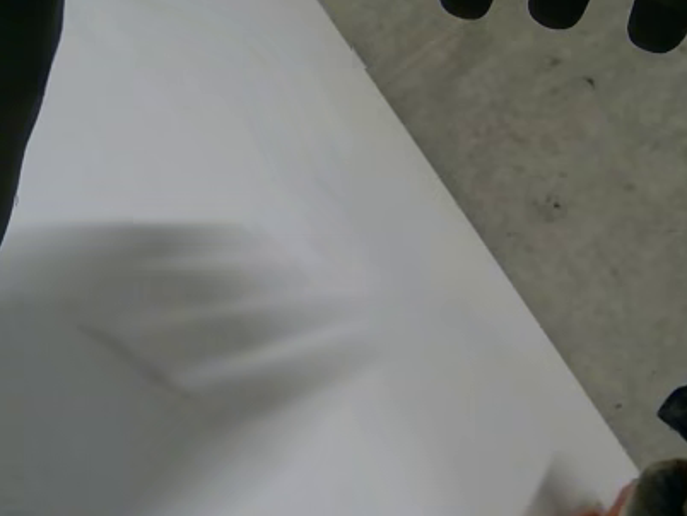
Query: I'm trying to figure out how much farther back point (660, 245) is than point (414, 445). Any idea? No need to be exact.
Result: Roughly 0.29 meters.
Query: From the viewpoint of this shot, is point (540, 357) under 0.4 meters away? True or false?
Result: false
Query: Guess how far point (443, 275) is from the lens. No need to be exact.
Result: Around 0.49 meters.
